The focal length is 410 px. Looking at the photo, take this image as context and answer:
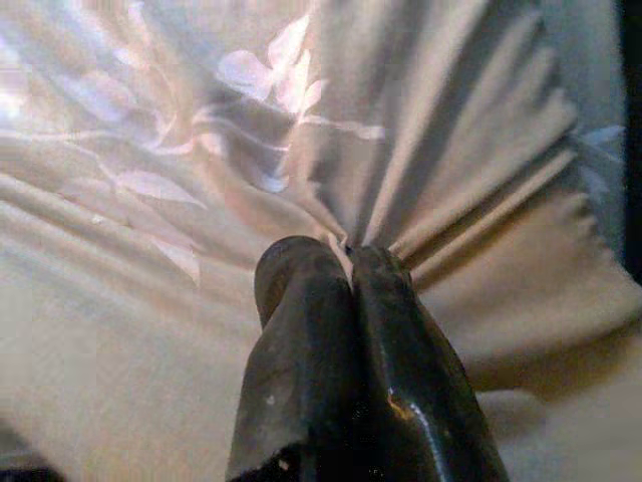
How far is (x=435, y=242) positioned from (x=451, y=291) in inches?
0.55

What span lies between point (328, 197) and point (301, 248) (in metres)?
0.03

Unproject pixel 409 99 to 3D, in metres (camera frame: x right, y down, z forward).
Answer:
(0.024, -0.038, 0.108)

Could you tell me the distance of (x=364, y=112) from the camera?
0.11 m

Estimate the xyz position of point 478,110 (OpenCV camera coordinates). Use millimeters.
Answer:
(42, -34, 106)

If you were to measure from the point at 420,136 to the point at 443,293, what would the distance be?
0.04 meters

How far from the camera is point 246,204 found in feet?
0.37

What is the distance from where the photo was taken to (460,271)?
0.356 feet

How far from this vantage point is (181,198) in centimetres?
11.6

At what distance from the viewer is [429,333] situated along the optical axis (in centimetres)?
6.5

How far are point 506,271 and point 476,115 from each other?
0.04m

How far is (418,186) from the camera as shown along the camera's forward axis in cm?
10.7

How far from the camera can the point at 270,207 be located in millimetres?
112

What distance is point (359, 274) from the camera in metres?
0.08

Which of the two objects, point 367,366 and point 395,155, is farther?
point 395,155

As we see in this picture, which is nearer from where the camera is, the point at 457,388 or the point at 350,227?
the point at 457,388

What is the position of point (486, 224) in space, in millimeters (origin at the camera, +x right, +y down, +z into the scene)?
(43, -4, 105)

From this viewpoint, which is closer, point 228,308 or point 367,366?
point 367,366

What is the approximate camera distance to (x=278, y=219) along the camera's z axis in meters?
0.11

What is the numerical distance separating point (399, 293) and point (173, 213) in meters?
0.07

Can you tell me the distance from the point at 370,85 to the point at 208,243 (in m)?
0.06
